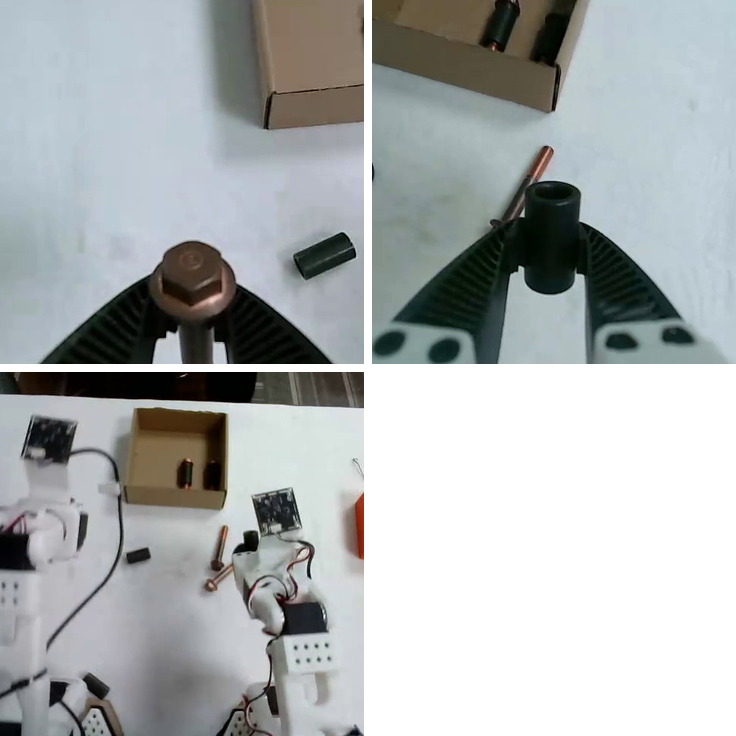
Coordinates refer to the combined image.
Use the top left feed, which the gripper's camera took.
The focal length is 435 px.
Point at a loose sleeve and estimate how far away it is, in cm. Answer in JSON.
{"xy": [324, 257], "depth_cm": 26.2}
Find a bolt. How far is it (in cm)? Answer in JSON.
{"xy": [192, 309], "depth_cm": 11.1}
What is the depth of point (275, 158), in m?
0.294
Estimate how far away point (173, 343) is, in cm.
27.3
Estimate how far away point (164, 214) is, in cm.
29.2
